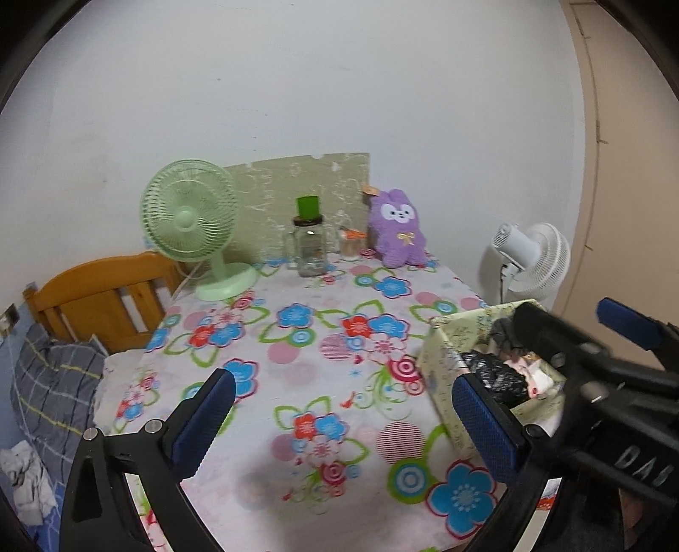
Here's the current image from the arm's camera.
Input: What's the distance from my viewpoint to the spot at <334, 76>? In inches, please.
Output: 19.6
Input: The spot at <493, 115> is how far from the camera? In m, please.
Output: 0.598
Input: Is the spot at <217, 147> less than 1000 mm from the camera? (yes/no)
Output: Yes
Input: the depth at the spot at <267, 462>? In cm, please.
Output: 24.9
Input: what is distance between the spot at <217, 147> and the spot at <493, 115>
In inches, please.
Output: 33.6
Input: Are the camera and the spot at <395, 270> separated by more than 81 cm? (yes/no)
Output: No
